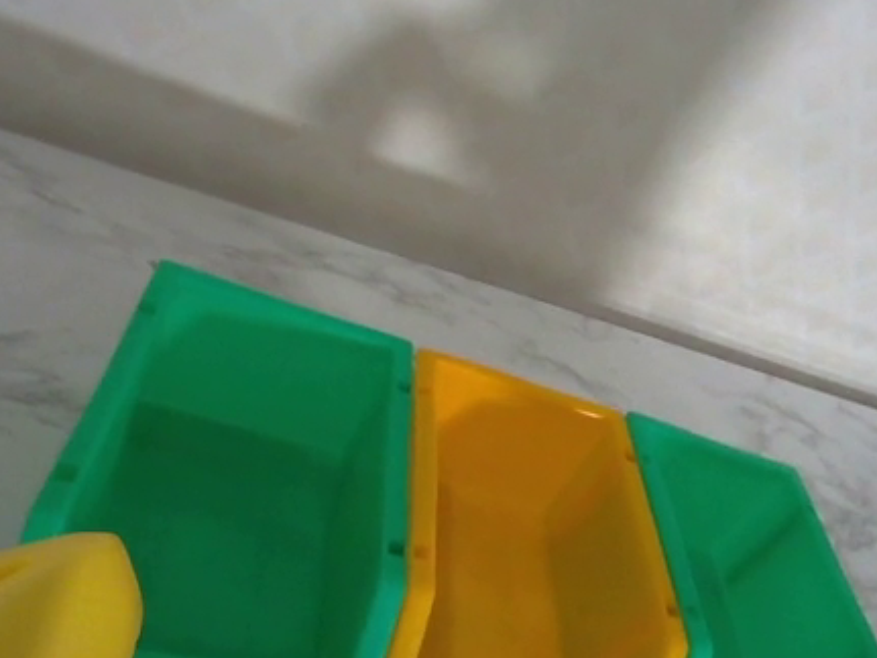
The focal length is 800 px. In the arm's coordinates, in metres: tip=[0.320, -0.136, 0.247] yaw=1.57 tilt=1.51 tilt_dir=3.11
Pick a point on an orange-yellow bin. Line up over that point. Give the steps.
Orange-yellow bin: pixel (540, 640)
Spot straight below the gripper: below the picture
Error right in the picture: about 0.122 m
Error up in the picture: about 0.177 m
Picture right, in the arm's axes = (cos(yaw), sin(yaw)) = (cos(1.57), sin(1.57)) = (0.001, 1.000)
Picture up, in the arm's axes = (-sin(yaw), cos(yaw)) = (-1.000, 0.001)
Move = error right * picture right + error up * picture up = 0.122 * (0.001, 1.000) + 0.177 * (-1.000, 0.001) = (-0.177, 0.122) m
New position = tip + move = (0.320, -0.136) + (-0.177, 0.122) = (0.143, -0.014) m
Length of the move = sqrt((-0.177)^2 + 0.122^2) = 0.215 m
Lined up before moving (within 0.02 m)? 0.215 >= 0.02, so no
